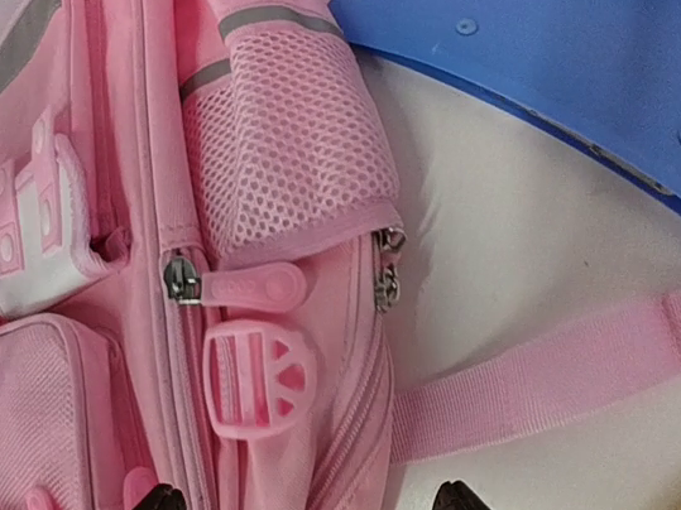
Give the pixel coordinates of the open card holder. no open card holder visible
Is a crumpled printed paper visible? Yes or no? no
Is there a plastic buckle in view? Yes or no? yes
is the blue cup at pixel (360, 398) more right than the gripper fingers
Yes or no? can't see any blue cup
